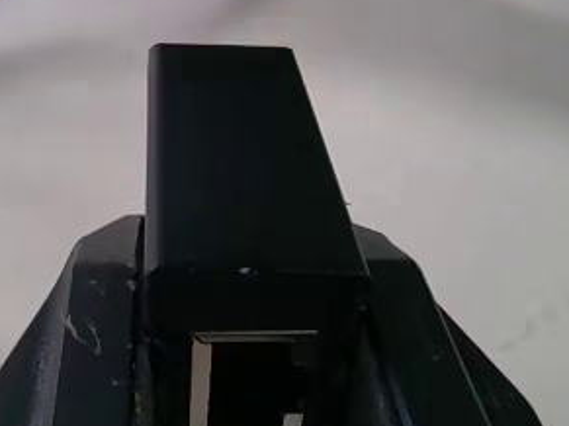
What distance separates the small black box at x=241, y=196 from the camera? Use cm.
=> Depth: 7.5 centimetres.
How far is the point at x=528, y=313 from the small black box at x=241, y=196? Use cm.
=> Just about 9.9 centimetres.
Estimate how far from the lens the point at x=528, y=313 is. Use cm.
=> It's 15.8 centimetres away.
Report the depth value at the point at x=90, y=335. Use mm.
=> It's roughly 67 millimetres from the lens.
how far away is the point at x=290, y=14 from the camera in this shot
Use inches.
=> Looks like 9.0 inches.
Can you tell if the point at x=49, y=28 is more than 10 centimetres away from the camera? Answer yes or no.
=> yes
